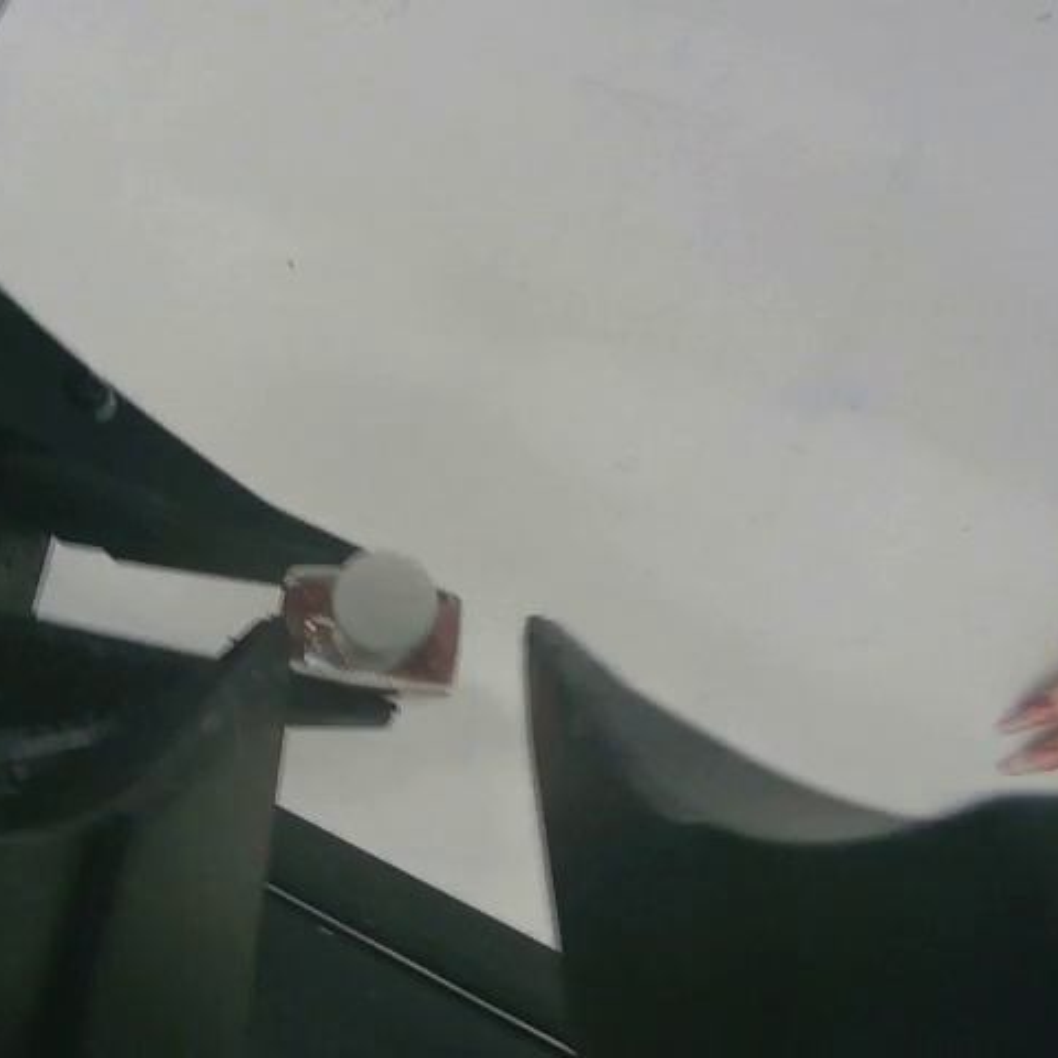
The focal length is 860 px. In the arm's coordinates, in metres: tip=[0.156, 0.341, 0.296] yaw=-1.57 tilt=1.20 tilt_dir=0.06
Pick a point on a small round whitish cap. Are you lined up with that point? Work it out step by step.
Small round whitish cap: pixel (382, 594)
Going straight down, the gripper lands at: (409, 647)
Gap right in the image ≈ -0.005 m
Gap up in the image ≈ 0.010 m
Image right, in the arm's axes = (cos(yaw), sin(yaw)) = (cos(-1.57), sin(-1.57)) = (0.001, -1.000)
Image up, in the arm's axes = (-sin(yaw), cos(yaw)) = (1.000, 0.001)
Move = gap right × image right + gap up × image up = -0.005 × (0.001, -1.000) + 0.010 × (1.000, 0.001) = (0.010, 0.005) m
New position = tip + move = (0.156, 0.341) + (0.010, 0.005) = (0.166, 0.346) m
Length of the move = √(0.010² + 0.005²) = 0.011 m
Lined up (within 0.02 m)? 0.011 < 0.02, so yes
